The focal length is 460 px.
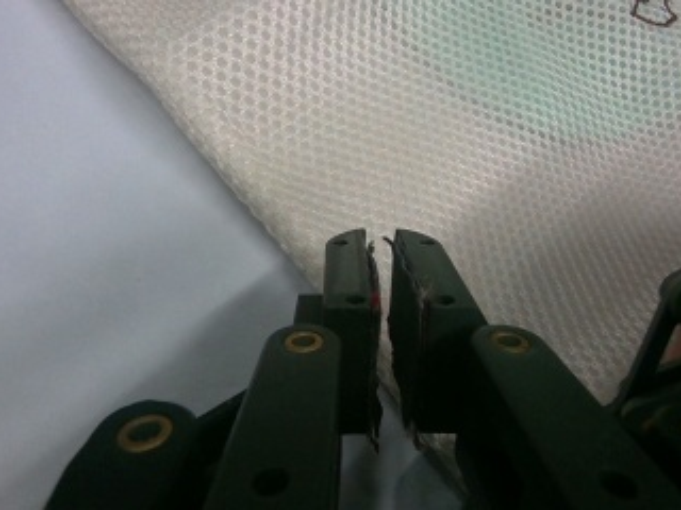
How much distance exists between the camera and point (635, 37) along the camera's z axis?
17.7 centimetres

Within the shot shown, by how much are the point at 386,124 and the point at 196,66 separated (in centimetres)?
6.3

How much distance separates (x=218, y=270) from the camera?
0.416 ft

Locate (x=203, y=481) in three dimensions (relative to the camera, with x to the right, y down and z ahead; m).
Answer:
(-0.018, 0.030, 0.060)

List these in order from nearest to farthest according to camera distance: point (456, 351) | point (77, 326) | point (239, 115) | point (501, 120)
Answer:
point (456, 351) → point (77, 326) → point (239, 115) → point (501, 120)

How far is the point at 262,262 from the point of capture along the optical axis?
0.13 metres

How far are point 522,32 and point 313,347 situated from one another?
16.1 cm

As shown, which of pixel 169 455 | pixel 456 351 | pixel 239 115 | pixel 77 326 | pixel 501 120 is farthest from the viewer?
pixel 501 120

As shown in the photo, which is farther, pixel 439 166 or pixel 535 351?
pixel 439 166

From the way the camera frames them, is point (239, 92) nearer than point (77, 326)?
No

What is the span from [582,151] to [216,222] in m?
0.14

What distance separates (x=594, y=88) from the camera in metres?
0.18

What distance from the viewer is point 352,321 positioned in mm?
76

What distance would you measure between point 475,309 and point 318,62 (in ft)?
0.36

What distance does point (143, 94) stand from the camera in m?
0.14

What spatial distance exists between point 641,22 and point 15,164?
0.727 ft

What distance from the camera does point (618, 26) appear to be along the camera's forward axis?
0.18 meters

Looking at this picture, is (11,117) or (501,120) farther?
(501,120)

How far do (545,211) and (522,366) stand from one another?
11.0 centimetres

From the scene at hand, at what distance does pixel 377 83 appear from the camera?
15.9cm

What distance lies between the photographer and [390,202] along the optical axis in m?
0.14

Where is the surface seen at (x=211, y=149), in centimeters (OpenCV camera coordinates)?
(-3.8, -3.1, 13.5)

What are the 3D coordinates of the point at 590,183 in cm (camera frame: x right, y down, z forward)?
(9.1, -2.6, 16.9)
